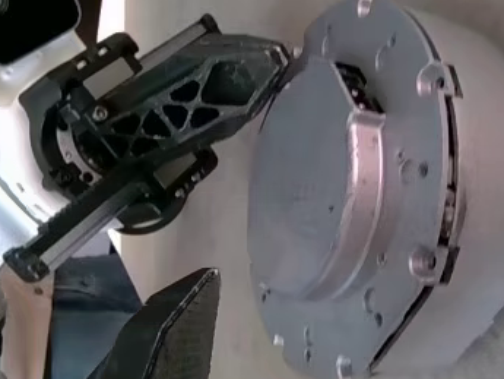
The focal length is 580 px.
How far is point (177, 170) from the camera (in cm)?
19.5
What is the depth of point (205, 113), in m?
0.18
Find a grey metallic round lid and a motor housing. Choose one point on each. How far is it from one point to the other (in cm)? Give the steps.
Grey metallic round lid: at (341, 198), depth ≈ 11.1 cm
Motor housing: at (495, 163), depth ≈ 9.9 cm
Offset in the image plane ≈ 2.7 cm
Depth offset = 11.1 - 9.9 = 1.2 cm
Straight-line distance = √(offset in the image plane² + depth offset²) = √(2.7² + 1.2²) = 3.0 cm
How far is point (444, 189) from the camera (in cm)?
9.3
